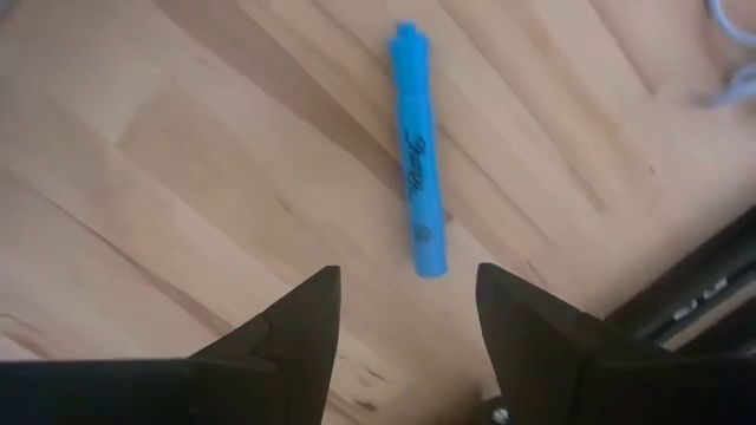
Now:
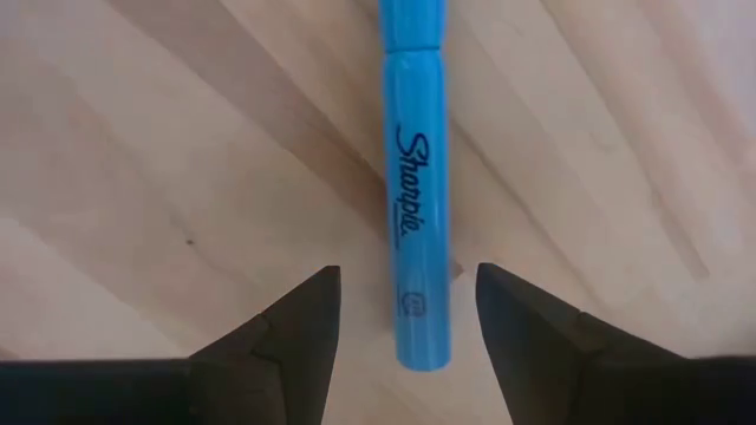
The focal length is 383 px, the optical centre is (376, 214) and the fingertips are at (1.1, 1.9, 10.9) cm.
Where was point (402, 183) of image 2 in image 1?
[411, 164]
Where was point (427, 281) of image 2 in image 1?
[430, 221]
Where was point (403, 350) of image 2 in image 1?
[419, 264]
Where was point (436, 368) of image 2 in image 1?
[440, 275]
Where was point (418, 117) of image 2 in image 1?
[418, 127]
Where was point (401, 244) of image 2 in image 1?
[413, 199]
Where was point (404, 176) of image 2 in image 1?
[412, 160]
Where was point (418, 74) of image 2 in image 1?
[416, 105]
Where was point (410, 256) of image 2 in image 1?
[419, 206]
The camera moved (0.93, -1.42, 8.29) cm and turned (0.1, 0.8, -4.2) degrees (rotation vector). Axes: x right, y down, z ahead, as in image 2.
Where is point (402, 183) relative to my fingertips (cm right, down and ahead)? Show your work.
Same point in image 1: (411, 164)
Lens distortion: small
With the camera's turn undone = (411, 164) rotated by (-0.1, -0.8, 4.2) degrees = (409, 167)
Parallax in y = 167 - 183 = -16 px
Pixels from centre = 167 - 214 = -47 px
Depth = (focal length * move down - pixels from centre * move ahead) / parallax = (383 * (-1.42) - (-47) * 8.29) / (-16) = (-543.86 - (-389.63)) / (-16) = -154.23 / (-16) = 9.6 cm
Right of the camera = (x - centre x) * depth / focal length = (402 - 376) * 9.6 / 383 = 0.7 cm
Down from the camera = (y - centre y) * depth / focal length = (183 - 214) * 9.6 / 383 = -0.8 cm
Offset = (right, down, depth) - fingertips = (0.7, -0.8, 9.6) - (1.1, 1.9, 10.9) = (-0.4, -2.7, -1.3) cm
If I closed now, would that point be between the fingertips? no
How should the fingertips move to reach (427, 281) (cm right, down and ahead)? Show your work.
Same point in image 1: (430, 221)
Lens distortion: small
With the camera's turn undone = (430, 221) rotated by (-0.1, -0.8, 4.2) degrees = (424, 225)
Parallax in y = 225 - 281 = -56 px
Pixels from centre = 225 - 214 = 11 px
Depth = (focal length * move down - pixels from centre * move ahead) / parallax = (383 * (-1.42) - 11 * 8.29) / (-56) = (-543.86 - 91.19) / (-56) = -635.05 / (-56) = 11.3 cm
Right of the camera = (x - centre x) * depth / focal length = (427 - 376) * 11.3 / 383 = 1.5 cm
Down from the camera = (y - centre y) * depth / focal length = (281 - 214) * 11.3 / 383 = 2.0 cm
Offset = (right, down, depth) - fingertips = (1.5, 2.0, 11.3) - (1.1, 1.9, 10.9) = (0.4, 0.1, 0.4) cm
If I closed now, would that point be between the fingertips? yes
